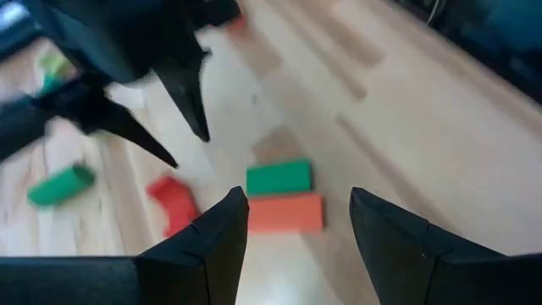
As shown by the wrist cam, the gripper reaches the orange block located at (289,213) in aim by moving down.
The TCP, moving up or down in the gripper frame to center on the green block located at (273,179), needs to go 0.05 m down.
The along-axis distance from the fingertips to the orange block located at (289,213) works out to 0.11 m.
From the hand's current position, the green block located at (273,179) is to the left.
